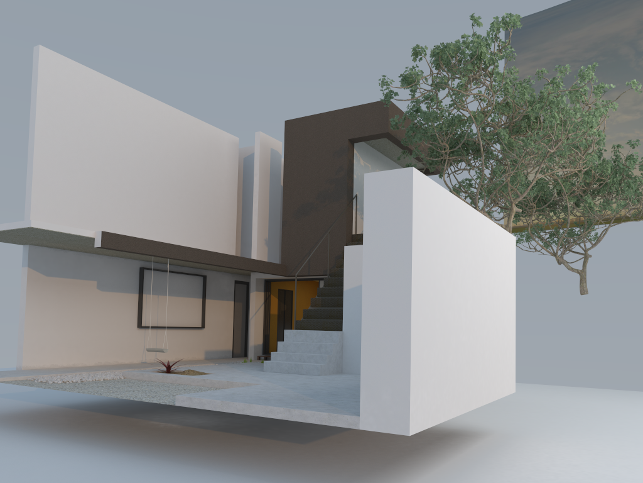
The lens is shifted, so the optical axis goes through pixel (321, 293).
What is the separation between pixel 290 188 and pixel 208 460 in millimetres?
8110

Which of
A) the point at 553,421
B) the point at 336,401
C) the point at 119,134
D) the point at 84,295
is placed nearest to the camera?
the point at 336,401

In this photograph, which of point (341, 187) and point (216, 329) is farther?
point (216, 329)

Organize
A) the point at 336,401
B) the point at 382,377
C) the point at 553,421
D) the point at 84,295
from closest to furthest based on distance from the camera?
the point at 382,377 → the point at 336,401 → the point at 553,421 → the point at 84,295

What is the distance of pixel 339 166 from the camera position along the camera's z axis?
41.1 ft

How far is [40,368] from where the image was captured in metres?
9.92

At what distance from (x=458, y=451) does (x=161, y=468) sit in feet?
12.1

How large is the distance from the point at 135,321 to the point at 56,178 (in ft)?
10.6

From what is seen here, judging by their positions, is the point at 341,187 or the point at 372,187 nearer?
the point at 372,187

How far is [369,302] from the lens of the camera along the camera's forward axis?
5.07 meters

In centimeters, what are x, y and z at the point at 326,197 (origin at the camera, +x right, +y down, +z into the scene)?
(12, -220, 1264)

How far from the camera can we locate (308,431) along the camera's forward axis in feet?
27.1

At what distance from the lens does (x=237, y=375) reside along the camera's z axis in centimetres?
891

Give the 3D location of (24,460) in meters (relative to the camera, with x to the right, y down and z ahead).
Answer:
(-3.31, 1.86, 6.18)

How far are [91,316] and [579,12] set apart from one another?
68.9 ft

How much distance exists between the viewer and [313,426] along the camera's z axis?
28.4 ft

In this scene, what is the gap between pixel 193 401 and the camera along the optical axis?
611 cm

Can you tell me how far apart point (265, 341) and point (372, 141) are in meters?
5.59

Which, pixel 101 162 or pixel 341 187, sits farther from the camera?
pixel 341 187

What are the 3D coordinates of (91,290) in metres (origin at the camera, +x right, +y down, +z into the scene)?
(-4.49, -0.06, 10.82)

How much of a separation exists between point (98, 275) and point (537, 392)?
10.8 metres

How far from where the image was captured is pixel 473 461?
660 centimetres

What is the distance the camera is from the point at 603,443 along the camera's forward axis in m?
7.86
